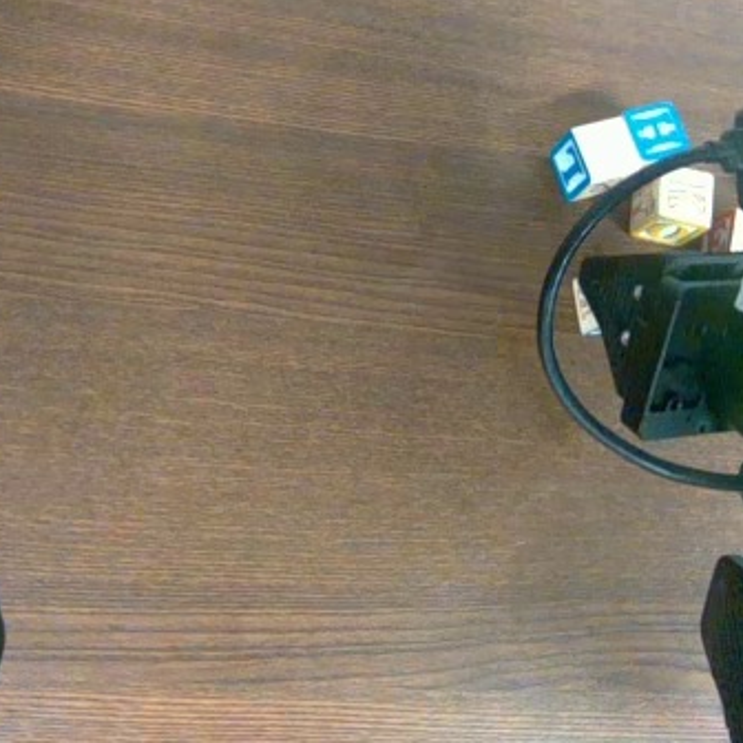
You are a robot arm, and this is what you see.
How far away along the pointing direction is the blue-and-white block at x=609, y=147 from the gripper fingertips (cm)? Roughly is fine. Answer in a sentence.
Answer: Moving straight along its axis, the tool tip reaches the level of the blue-and-white block at x=609, y=147 after 31cm.
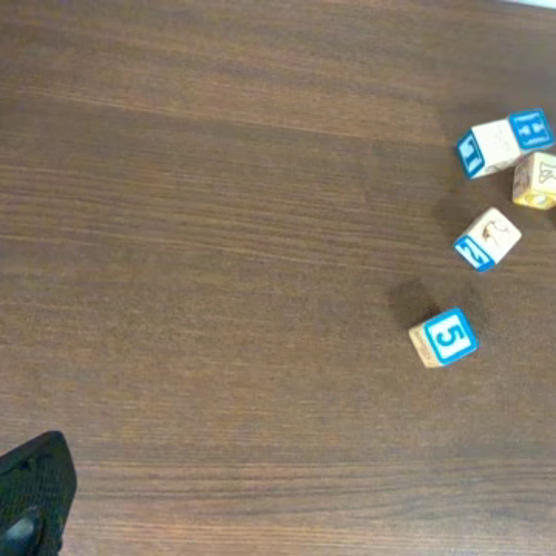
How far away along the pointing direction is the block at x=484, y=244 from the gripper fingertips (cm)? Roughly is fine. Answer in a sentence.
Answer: Moving straight along its axis, the tool tip reaches the level of the block at x=484, y=244 after 26cm.
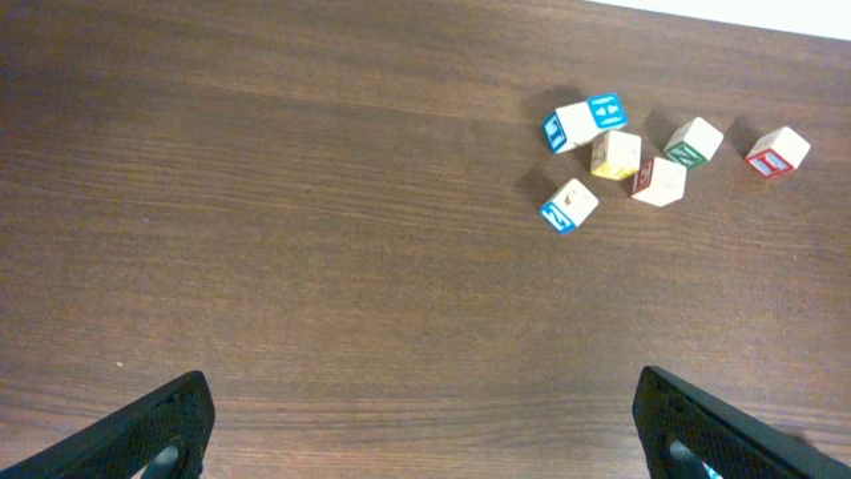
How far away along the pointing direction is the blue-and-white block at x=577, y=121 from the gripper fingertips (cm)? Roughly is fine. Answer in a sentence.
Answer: Moving straight along its axis, the tool tip reaches the level of the blue-and-white block at x=577, y=121 after 31cm.
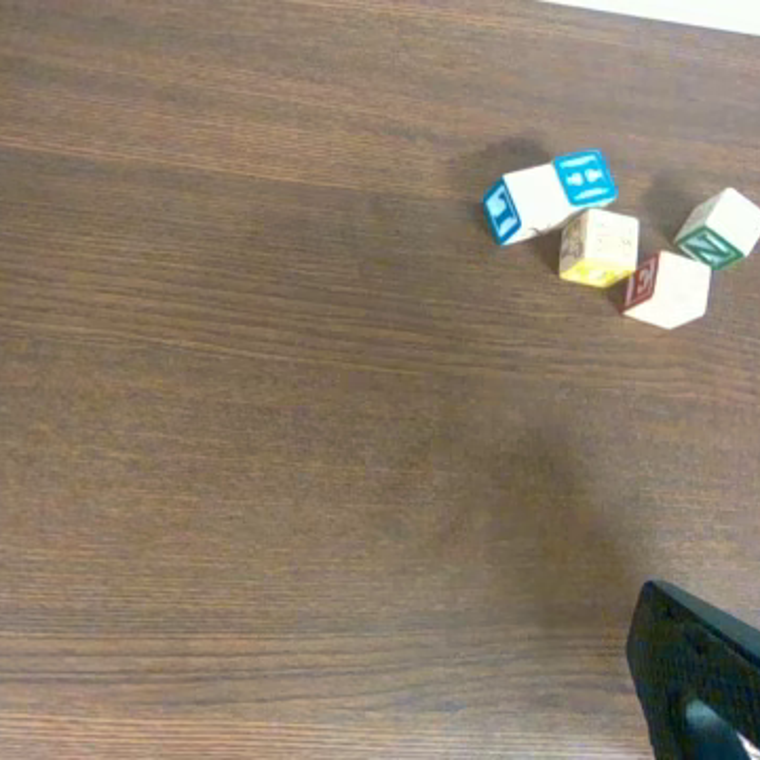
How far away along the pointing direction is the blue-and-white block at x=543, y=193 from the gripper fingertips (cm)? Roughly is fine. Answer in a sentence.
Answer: Moving straight along its axis, the tool tip reaches the level of the blue-and-white block at x=543, y=193 after 31cm.
